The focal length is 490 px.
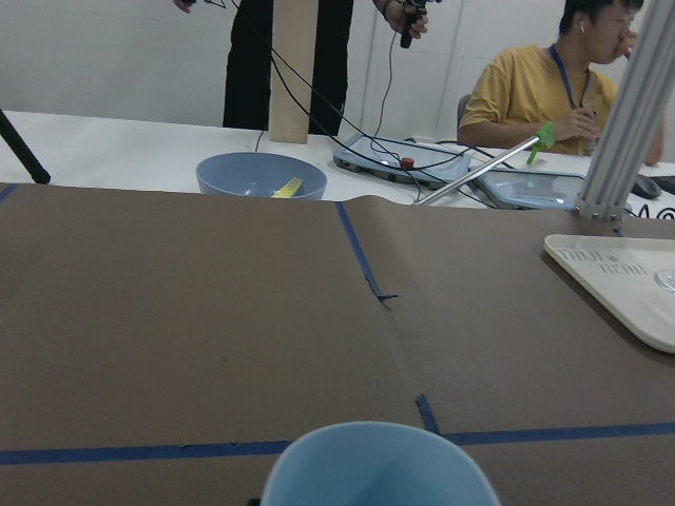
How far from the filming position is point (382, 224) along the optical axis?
24.37 inches

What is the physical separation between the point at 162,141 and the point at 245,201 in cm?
57.4

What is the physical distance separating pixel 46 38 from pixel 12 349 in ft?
7.284

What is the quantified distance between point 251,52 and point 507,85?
0.794 m

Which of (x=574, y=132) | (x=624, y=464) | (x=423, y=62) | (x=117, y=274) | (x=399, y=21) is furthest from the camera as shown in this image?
(x=423, y=62)

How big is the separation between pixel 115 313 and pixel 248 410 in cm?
15.3

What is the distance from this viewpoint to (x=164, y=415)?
321 millimetres

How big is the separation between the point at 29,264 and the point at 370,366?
325mm

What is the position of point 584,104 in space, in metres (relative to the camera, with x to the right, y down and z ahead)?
(0.780, -0.478, 1.548)

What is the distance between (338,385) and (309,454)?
170 millimetres

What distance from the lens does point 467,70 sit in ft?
8.148

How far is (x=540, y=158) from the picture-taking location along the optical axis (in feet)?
4.522

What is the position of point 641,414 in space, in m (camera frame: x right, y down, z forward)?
(0.235, 0.123, 0.378)

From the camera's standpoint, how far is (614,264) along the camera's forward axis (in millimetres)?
602

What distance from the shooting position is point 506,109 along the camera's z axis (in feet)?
5.102

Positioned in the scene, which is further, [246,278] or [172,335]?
[246,278]

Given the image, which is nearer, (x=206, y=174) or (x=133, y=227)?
(x=133, y=227)

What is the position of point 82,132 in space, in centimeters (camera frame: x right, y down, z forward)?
(-56.6, -27.4, 108.6)

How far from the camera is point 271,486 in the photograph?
180 mm

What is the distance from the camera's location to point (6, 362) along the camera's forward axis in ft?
1.124

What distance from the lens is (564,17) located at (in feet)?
4.987

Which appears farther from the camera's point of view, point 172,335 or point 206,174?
point 206,174

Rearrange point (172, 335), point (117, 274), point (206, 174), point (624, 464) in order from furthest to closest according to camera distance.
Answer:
1. point (206, 174)
2. point (117, 274)
3. point (172, 335)
4. point (624, 464)
